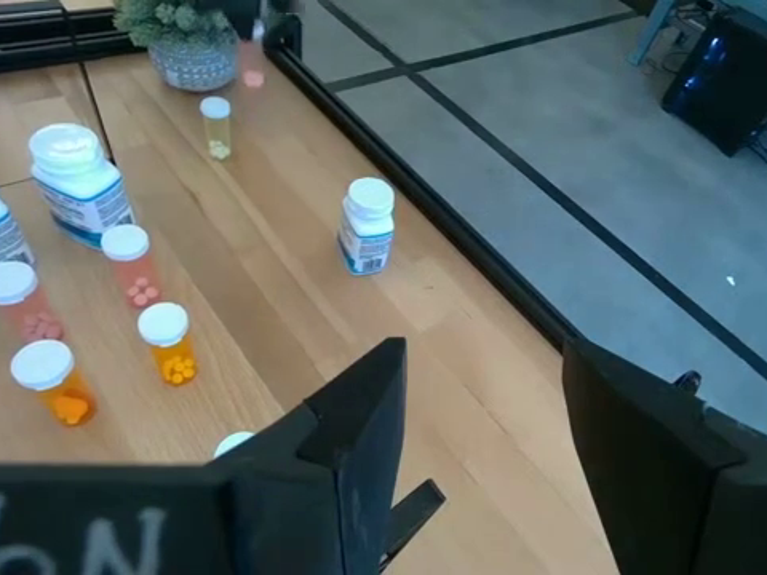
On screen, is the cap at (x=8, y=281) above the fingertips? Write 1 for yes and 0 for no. 1
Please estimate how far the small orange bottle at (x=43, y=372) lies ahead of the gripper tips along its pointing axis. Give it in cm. About 13.7 centimetres
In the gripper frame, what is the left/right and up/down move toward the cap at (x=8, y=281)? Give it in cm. Left: 25.7 centimetres, down: 4.6 centimetres
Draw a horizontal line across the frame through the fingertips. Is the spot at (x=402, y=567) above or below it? Below
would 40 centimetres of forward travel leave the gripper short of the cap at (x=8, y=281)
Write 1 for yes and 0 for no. 0
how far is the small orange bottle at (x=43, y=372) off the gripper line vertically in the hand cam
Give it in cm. Down: 8.1 centimetres
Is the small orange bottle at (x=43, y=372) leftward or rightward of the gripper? Left
